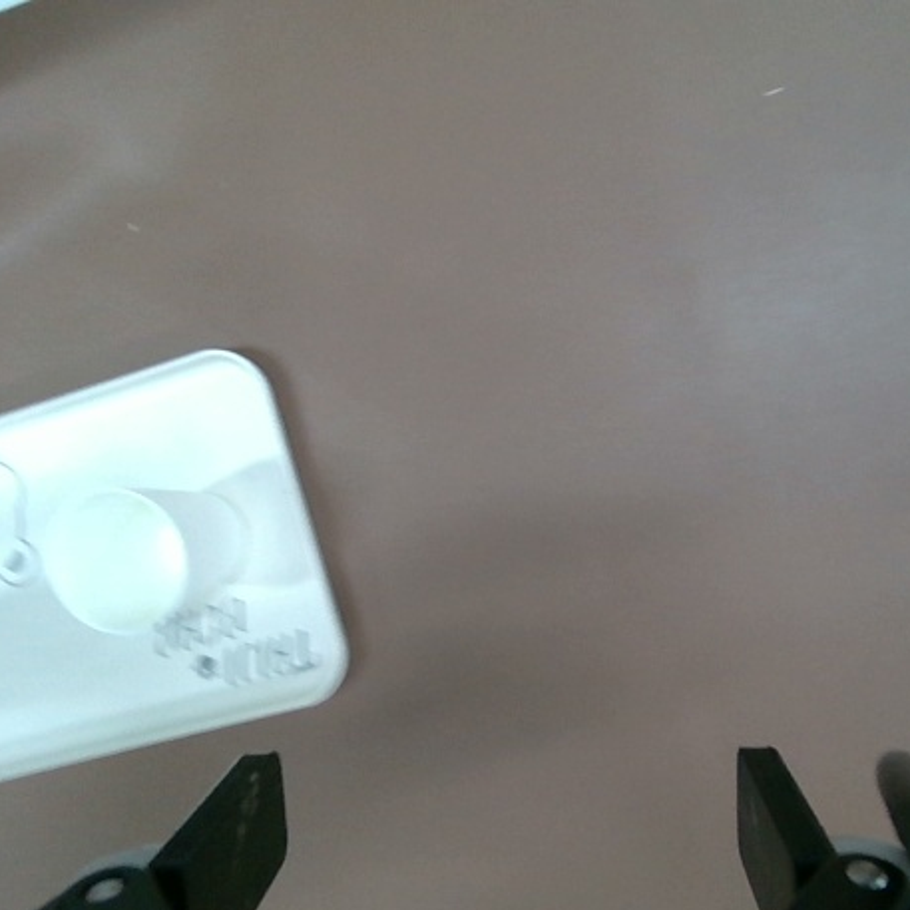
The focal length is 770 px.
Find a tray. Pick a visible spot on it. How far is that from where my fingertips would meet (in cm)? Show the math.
Where the fingertips would meet: pixel (509, 761), depth ≈ 16.4 cm
Tray: pixel (36, 729), depth ≈ 49.5 cm
Forward = object depth - fingertip depth = 49.5 - 16.4 = 33.1 cm
Right of the fingertips ≈ -32.9 cm
Down from the fingertips ≈ 10.2 cm
Distance = √(forward² + right² + down²) = √(33.1² + (-32.9)² + 10.2²) = 47.8 cm
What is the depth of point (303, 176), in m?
0.45
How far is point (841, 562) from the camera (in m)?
0.42
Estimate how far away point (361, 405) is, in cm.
45.2
